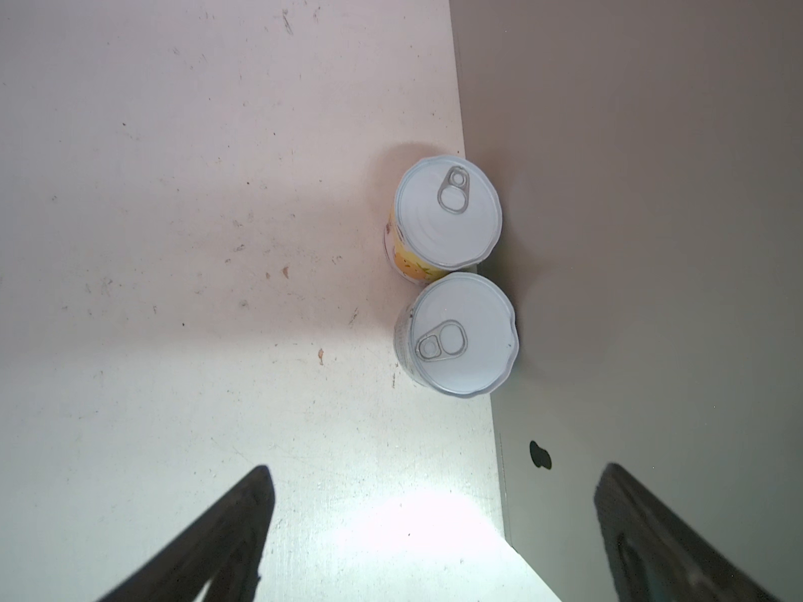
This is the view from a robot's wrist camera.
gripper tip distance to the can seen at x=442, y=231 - 0.16 m
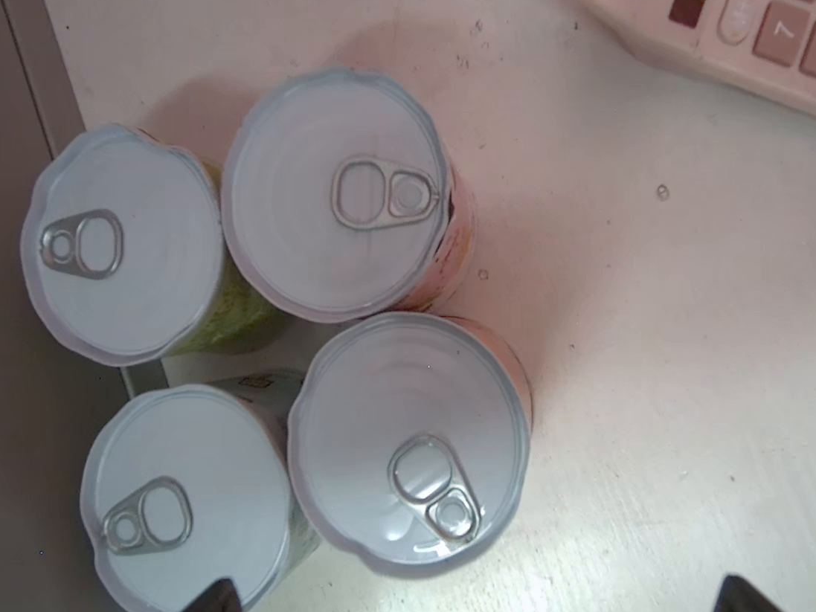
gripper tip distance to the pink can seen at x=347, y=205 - 0.11 m
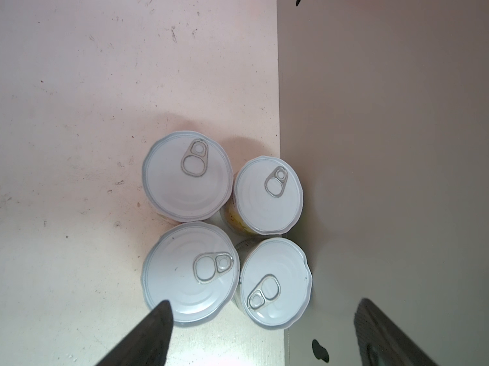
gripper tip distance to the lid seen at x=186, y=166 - 0.13 m
